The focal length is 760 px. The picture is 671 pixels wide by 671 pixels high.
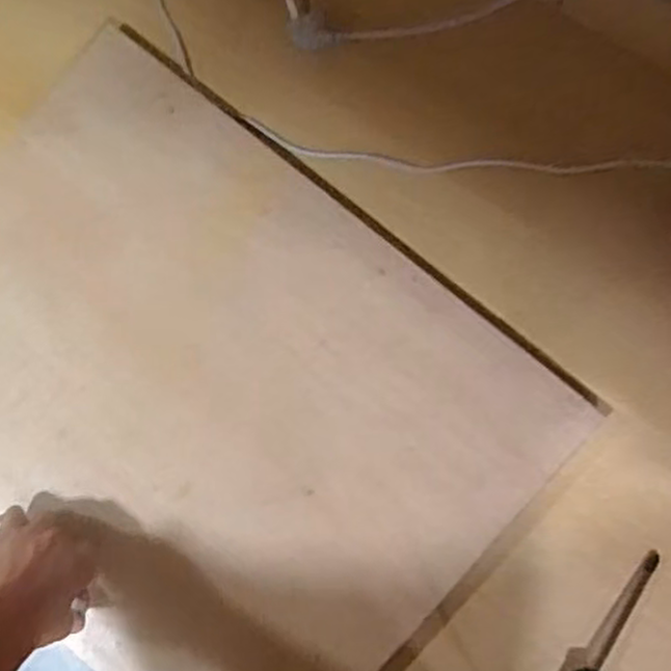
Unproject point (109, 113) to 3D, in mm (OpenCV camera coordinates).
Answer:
(-185, -177, 618)

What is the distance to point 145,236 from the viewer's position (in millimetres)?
604

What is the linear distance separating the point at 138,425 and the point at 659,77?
0.462m

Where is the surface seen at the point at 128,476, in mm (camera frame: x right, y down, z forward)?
(-165, 113, 580)

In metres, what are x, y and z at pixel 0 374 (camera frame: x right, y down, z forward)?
(-0.271, 0.031, 0.581)

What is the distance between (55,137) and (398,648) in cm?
48.6

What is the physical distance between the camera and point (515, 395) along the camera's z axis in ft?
1.964

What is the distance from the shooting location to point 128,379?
0.588 metres

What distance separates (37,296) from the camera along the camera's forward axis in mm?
592

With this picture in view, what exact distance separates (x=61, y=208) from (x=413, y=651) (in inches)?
17.55

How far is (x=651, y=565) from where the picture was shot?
594mm

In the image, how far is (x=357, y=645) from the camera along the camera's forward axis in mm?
559

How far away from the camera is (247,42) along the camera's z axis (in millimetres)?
645

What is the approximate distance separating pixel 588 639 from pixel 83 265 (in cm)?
47.7

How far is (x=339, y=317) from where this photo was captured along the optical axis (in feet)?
1.980

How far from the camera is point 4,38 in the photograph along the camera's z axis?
2.084 ft

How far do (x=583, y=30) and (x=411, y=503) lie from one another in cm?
36.8

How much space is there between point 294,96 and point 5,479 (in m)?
0.389
